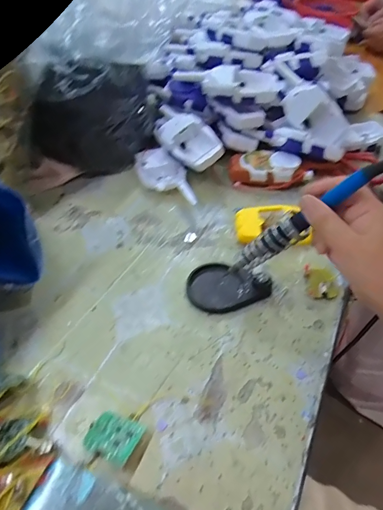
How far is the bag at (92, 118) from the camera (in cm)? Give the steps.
Edges: (30, 118), (152, 118)
Real size: about 17.5 cm
Size in pixels = 152 - 30 = 122 px
Focal length: about 370 px
Depth = focal length * real size / size in pixels = 370 * 17.5 / 122 = 53.1 cm
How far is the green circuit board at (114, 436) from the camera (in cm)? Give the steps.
Edges: (90, 425), (134, 449)
Real size: about 4.2 cm
Size in pixels = sqrt((134 - 90)^2 + (449 - 425)^2) = 50 px
Depth = focal length * real size / size in pixels = 370 * 4.2 / 50 = 31.1 cm
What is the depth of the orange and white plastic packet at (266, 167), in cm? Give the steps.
Edges: (228, 165), (314, 174)
Real size: about 12.9 cm
Size in pixels = sqrt((314 - 228)^2 + (174 - 165)^2) = 86 px
Depth = focal length * real size / size in pixels = 370 * 12.9 / 86 = 55.5 cm
